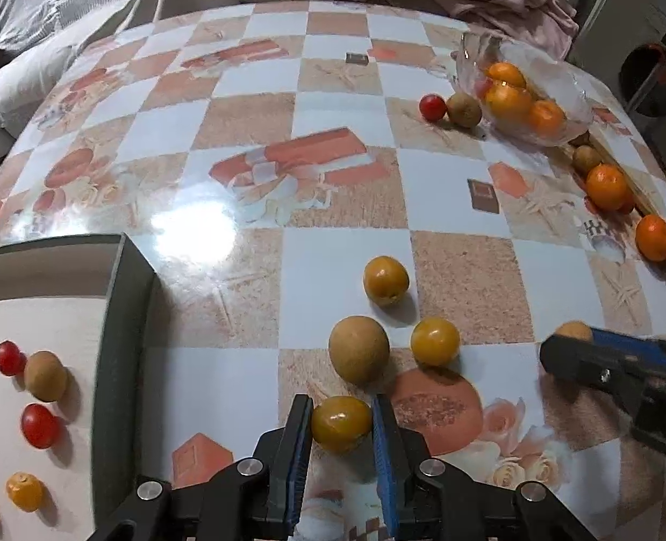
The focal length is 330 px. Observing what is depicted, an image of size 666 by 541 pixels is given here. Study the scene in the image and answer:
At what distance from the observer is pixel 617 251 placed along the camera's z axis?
0.19 metres

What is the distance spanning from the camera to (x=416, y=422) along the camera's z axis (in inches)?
5.14

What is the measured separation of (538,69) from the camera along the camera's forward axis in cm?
23.4

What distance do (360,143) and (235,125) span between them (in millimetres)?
86

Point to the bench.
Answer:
(350, 252)

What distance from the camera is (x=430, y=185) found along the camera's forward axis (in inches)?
7.49

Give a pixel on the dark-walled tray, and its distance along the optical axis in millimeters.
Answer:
(123, 339), 122 millimeters

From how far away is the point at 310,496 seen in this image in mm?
114

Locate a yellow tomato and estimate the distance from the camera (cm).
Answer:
(340,423), 10.1 cm

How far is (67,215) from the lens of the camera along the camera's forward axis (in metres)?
0.17

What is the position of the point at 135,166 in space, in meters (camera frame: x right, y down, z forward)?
(-0.133, -0.076, 0.190)

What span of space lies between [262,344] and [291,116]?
0.513ft

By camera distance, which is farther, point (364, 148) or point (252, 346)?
point (364, 148)

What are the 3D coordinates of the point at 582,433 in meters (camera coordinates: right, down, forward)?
(0.138, 0.084, 0.127)

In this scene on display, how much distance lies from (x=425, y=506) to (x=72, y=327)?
18.3cm

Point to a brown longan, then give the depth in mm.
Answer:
(358,349), 124 mm

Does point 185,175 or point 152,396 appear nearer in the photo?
point 152,396

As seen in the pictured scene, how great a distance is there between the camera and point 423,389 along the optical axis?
0.14 meters

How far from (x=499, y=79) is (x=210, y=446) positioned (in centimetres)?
33.2

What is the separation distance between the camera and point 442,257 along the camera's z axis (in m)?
0.17

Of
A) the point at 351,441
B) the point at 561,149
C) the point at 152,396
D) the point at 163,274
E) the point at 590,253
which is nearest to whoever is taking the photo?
the point at 351,441
